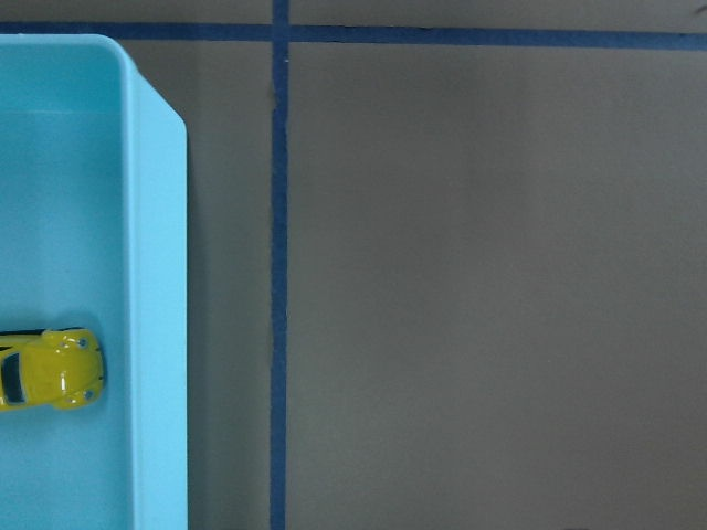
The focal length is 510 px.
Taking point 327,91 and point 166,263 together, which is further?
point 327,91

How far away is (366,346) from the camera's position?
327 millimetres

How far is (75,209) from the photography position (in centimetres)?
31.8

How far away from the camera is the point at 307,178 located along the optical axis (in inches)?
12.60

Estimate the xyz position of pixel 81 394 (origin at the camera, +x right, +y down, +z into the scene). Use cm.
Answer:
(-16.4, 7.9, 30.5)

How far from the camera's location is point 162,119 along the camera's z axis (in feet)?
0.874

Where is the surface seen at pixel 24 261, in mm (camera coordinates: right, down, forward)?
(-207, -1, 320)

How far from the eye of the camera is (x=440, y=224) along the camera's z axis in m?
0.322

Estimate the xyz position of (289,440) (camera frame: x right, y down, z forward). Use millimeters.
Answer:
(-42, 114, 330)

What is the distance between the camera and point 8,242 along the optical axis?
1.048ft

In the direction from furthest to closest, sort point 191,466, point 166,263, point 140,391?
point 191,466, point 166,263, point 140,391

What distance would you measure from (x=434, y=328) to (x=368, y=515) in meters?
0.130

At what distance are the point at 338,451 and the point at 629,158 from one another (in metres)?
0.262

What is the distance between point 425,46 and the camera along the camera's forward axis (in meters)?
0.315

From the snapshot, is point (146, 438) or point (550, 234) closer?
point (146, 438)

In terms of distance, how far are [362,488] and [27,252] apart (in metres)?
0.261

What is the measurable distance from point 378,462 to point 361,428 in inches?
0.96

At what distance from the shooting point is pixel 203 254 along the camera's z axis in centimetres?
32.3

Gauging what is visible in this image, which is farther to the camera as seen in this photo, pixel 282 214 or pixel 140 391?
pixel 282 214

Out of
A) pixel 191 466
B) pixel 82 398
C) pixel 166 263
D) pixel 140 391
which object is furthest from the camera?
pixel 191 466

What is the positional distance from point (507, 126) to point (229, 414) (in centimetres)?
25.4

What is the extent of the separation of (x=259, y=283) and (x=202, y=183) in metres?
0.072

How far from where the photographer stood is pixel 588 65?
0.316m
